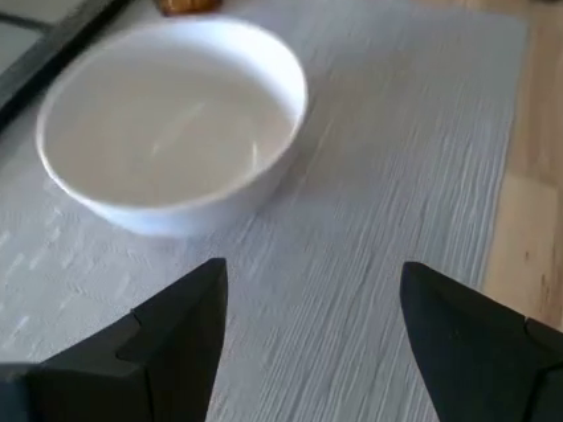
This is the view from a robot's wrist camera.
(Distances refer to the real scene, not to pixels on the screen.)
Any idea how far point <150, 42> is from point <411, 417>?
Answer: 28.2 cm
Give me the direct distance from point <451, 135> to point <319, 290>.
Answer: 16.3 cm
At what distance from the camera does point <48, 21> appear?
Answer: 237.2 cm
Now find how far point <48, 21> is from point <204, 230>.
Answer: 268.2 cm
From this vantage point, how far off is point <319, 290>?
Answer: 26.4 cm
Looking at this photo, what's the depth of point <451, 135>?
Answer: 32.7 cm
